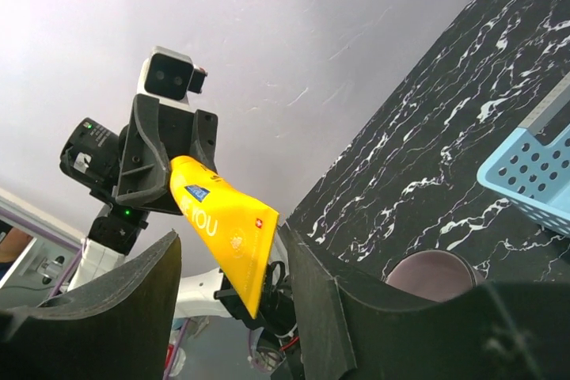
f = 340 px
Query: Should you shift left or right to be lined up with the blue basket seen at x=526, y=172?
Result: Right.
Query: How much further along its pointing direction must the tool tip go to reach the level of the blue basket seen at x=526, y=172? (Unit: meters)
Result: ~0.142 meters.
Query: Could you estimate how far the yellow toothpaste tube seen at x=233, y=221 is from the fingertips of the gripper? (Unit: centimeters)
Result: ~0.7 centimeters.
